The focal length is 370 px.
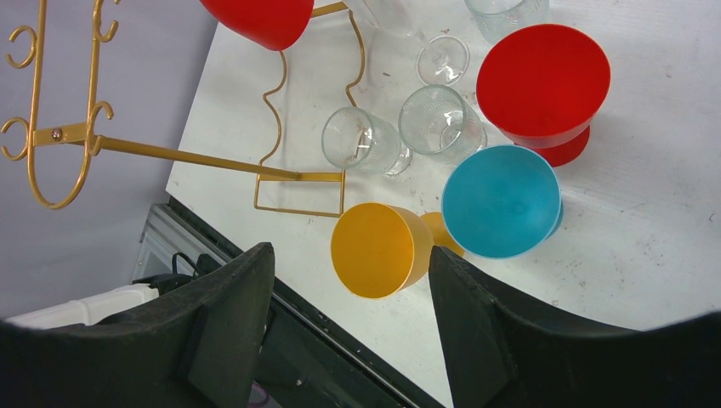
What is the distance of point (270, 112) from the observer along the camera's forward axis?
0.612 metres

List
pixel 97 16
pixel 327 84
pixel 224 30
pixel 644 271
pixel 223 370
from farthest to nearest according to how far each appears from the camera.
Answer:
pixel 224 30, pixel 327 84, pixel 644 271, pixel 97 16, pixel 223 370

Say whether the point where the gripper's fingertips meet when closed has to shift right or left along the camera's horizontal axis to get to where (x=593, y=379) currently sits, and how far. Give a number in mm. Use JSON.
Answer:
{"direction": "right", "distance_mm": 36}

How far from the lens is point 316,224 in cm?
55.3

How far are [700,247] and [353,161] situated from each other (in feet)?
1.111

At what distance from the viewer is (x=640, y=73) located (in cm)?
35.9

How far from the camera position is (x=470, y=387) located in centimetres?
9.5

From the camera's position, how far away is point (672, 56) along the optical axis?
348 mm

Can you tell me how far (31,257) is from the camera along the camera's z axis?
62.9 centimetres

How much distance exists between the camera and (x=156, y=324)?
6.7 cm

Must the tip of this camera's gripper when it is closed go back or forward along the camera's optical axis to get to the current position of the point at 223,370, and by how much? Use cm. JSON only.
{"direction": "back", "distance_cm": 5.8}

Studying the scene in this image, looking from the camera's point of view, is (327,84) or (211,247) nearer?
(327,84)

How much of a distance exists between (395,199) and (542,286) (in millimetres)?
201

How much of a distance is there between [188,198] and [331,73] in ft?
1.250

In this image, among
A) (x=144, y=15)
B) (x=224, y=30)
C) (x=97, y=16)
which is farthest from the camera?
(x=224, y=30)

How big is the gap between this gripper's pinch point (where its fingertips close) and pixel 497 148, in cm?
17.2

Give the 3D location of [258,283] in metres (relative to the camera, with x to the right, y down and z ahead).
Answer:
(-0.033, 0.026, 0.121)

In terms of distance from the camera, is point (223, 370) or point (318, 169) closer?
point (223, 370)

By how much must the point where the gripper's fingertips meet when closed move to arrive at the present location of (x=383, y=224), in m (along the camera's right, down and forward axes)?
(0.027, 0.002, 0.197)

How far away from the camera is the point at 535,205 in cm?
26.4

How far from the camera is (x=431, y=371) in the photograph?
0.451 meters

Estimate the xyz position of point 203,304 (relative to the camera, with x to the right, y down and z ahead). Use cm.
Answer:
(-3.5, 2.3, 8.3)

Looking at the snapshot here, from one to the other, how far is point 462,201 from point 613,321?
0.221 m

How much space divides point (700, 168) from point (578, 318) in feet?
1.228

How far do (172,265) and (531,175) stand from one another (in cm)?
68.6

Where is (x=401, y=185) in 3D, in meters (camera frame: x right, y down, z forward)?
(0.058, -0.023, 0.486)

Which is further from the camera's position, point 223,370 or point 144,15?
point 144,15
